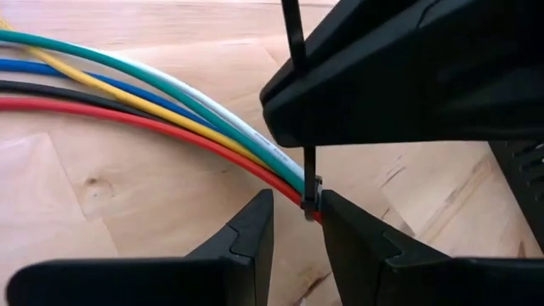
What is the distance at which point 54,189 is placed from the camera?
0.101 metres

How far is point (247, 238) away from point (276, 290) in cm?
6.0

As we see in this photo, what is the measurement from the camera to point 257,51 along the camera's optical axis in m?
0.203

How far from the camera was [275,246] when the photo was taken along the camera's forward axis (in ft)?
0.408

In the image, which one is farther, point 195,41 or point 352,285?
point 195,41

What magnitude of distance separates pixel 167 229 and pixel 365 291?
3.07 inches

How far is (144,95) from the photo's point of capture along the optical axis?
135mm

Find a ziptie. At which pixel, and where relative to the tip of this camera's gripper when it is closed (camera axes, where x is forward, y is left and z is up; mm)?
(309, 184), offset (-4, -4, 8)

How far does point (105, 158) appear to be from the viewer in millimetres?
115

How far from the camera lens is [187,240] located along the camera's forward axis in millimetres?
111

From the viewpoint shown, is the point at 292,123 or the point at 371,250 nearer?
the point at 371,250

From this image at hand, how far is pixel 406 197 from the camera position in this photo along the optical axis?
17.9 centimetres

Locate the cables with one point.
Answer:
(154,99)

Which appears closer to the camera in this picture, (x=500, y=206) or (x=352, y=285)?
(x=352, y=285)

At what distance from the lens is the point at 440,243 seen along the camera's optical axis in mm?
169

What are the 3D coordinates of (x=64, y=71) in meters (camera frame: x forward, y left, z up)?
(0.124, 0.096, 0.039)

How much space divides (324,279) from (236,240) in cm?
7.7

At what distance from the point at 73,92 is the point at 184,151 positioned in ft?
0.181

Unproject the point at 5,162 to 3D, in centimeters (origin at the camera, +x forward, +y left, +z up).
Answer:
(10.0, 9.8, -0.2)
